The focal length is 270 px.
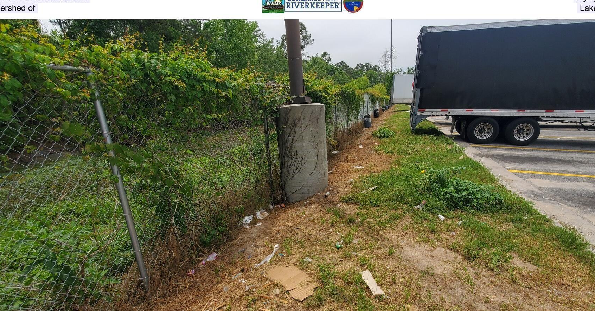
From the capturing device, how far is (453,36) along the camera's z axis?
8101 millimetres

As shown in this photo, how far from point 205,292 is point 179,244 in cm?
57

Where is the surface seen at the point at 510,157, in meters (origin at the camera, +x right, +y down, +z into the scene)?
(5.62, 0.07, 6.69)

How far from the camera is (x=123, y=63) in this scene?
82.9 inches

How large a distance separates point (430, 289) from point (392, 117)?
651 inches

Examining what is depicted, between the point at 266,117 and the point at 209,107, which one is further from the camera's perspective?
the point at 266,117

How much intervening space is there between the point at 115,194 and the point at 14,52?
111 centimetres

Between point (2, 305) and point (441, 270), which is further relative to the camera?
point (441, 270)

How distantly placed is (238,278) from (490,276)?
2.31 m

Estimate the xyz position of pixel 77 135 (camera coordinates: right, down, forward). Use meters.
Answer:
(-1.44, -0.13, 1.84)

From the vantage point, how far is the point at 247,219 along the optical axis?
12.2 feet

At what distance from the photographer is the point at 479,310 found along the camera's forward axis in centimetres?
191

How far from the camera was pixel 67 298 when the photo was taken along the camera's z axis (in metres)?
1.98

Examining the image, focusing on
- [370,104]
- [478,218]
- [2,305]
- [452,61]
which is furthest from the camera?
[370,104]

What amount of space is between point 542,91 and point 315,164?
8102 millimetres

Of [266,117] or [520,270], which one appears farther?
[266,117]

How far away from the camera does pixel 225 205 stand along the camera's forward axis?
340cm

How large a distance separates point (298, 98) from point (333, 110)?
3638 mm

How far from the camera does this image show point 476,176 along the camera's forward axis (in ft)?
15.6

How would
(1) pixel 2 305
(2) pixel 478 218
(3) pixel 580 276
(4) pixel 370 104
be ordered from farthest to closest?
(4) pixel 370 104 > (2) pixel 478 218 > (3) pixel 580 276 > (1) pixel 2 305

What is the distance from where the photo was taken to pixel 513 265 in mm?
2363

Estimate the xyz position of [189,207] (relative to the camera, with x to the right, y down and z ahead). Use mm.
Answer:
(-1123, 546, 2843)

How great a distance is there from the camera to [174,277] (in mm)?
2598
